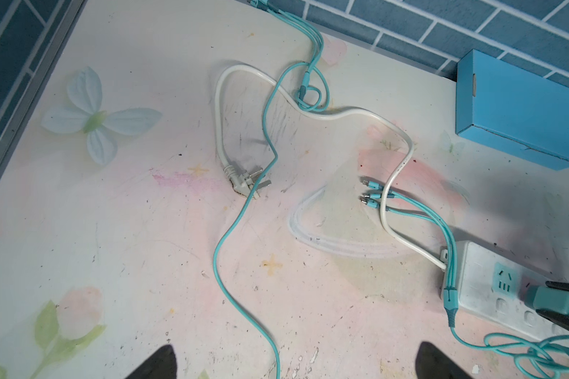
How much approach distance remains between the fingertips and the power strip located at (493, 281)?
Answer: Around 6.5 in.
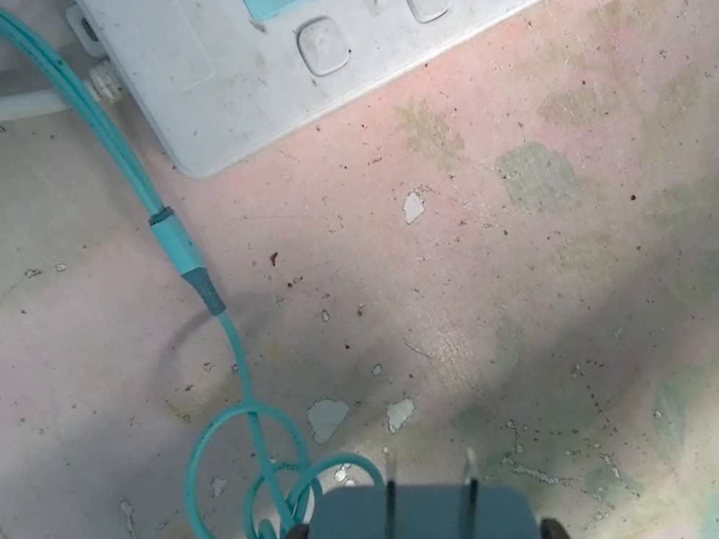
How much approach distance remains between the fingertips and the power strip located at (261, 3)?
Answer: Around 4.1 in.
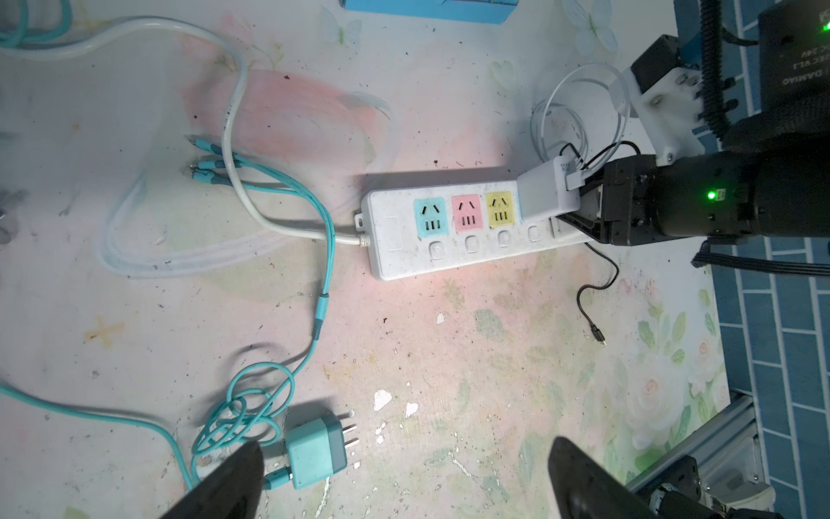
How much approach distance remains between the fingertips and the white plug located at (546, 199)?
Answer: Around 8.8 in.
